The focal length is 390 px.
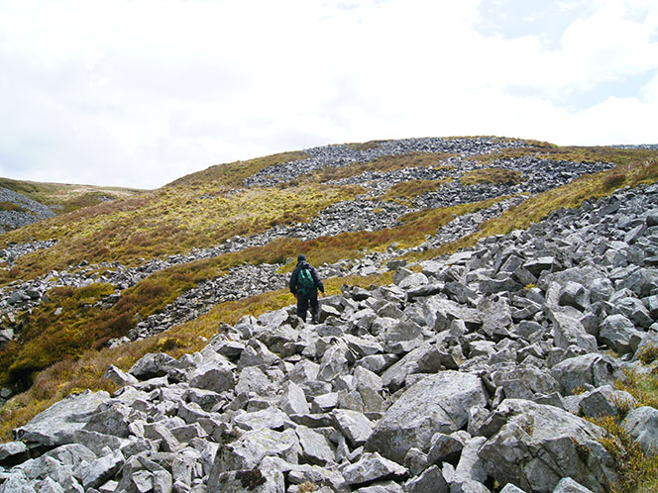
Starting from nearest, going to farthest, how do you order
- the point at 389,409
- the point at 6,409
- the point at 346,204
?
the point at 389,409, the point at 6,409, the point at 346,204

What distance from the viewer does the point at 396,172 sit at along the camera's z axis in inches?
2613

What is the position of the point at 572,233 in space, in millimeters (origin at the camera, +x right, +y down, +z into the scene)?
(10583, -583, 16925)

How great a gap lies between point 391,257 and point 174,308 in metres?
15.3

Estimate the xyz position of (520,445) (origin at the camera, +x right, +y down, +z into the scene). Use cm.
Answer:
(245, 255, 496)

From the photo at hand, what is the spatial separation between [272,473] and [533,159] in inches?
2750

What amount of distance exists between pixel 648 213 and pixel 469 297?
7.96m

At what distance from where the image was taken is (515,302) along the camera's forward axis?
36.2ft

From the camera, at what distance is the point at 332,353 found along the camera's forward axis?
33.2 feet

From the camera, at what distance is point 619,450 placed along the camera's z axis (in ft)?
15.9

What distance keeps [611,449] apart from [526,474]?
1125mm

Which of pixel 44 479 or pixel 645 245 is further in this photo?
pixel 645 245

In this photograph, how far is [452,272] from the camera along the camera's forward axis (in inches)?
620

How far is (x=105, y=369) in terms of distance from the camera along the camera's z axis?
40.5 ft

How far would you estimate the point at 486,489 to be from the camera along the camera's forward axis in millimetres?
4779

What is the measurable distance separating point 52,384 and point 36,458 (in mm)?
6841

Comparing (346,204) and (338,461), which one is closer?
(338,461)

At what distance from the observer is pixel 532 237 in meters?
18.4

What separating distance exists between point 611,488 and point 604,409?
1257 millimetres

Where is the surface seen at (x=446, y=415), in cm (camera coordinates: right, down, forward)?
(193, 278, 638)

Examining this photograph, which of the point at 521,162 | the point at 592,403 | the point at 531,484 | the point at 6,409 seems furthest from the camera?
the point at 521,162

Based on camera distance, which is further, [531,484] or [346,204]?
[346,204]

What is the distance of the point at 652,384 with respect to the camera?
6.20 m
